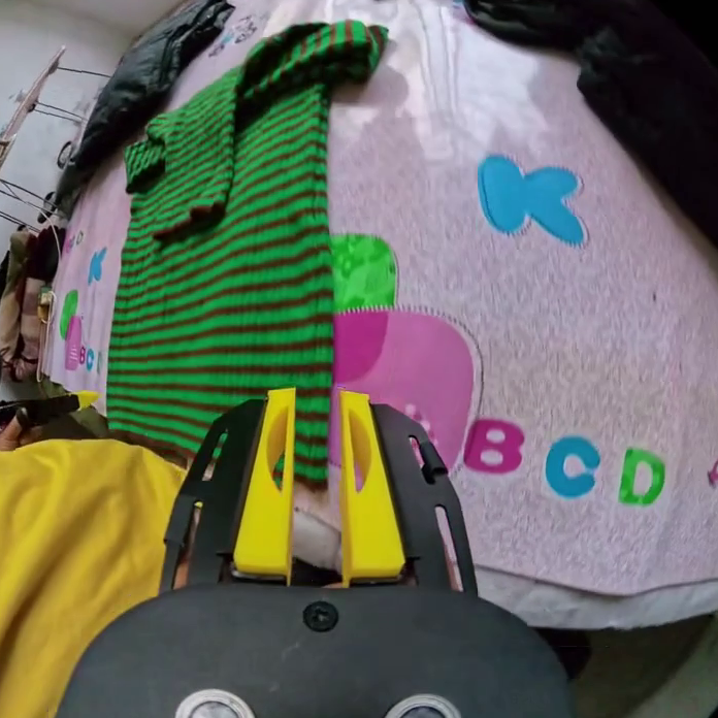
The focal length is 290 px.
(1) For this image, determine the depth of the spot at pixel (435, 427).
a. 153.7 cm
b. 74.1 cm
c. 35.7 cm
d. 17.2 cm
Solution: d. 17.2 cm
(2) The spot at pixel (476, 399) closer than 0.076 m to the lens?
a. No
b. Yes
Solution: a. No
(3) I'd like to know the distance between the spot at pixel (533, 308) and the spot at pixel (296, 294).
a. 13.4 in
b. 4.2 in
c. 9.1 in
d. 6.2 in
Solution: d. 6.2 in
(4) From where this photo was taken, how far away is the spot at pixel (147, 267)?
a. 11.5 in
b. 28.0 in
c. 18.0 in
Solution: a. 11.5 in
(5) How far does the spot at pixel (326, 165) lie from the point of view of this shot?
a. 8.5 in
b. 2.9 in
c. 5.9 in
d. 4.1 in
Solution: a. 8.5 in
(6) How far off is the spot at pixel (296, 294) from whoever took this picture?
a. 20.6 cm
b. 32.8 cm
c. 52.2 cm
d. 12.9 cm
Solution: a. 20.6 cm
